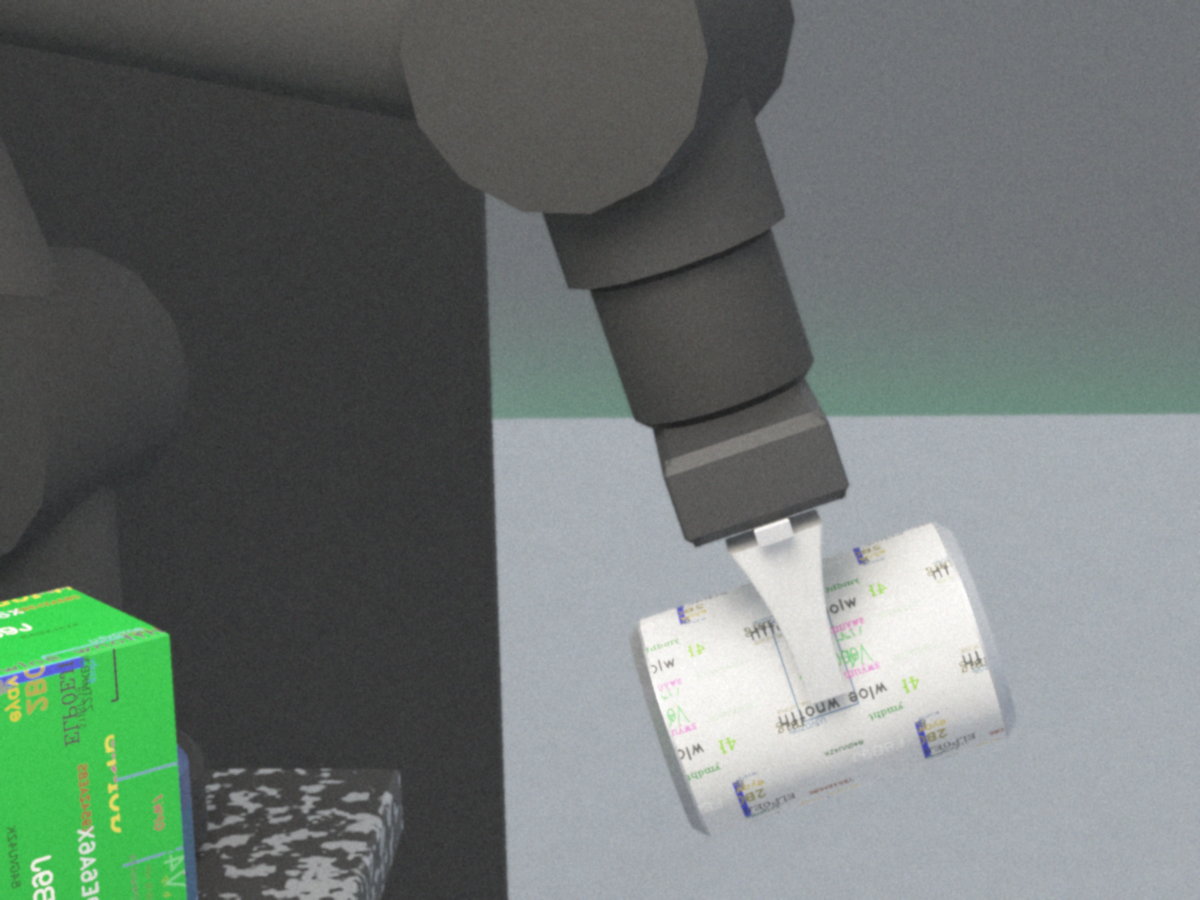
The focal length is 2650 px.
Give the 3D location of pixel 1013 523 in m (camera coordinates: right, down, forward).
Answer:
(0.726, 0.129, 4.649)

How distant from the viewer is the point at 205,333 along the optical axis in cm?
131.1

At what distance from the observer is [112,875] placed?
73.4 centimetres

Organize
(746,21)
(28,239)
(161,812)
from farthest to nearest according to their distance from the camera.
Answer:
(28,239) > (746,21) > (161,812)

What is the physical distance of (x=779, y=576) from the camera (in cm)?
80.0

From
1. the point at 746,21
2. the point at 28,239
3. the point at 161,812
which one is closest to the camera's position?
the point at 161,812

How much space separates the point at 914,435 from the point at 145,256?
13.238ft

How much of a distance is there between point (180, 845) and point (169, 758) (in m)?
0.027

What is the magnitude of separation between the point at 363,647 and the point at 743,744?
544mm

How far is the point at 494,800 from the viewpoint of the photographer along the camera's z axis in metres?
1.367

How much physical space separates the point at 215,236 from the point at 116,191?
0.053 m

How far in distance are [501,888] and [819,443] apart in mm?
650

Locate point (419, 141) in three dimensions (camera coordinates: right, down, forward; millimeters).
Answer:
(-87, -149, 1280)

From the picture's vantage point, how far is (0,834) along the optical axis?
2.326 ft

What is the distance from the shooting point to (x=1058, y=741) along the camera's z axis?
3640 mm

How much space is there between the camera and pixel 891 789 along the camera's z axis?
11.441ft

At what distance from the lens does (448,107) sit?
787mm

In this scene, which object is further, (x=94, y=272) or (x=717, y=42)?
(x=94, y=272)

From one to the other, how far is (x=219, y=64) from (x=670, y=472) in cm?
20.0

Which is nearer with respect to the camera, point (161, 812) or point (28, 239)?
point (161, 812)

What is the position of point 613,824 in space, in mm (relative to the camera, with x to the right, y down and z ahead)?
(17, 480, 3394)

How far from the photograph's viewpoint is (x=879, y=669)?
0.828 meters
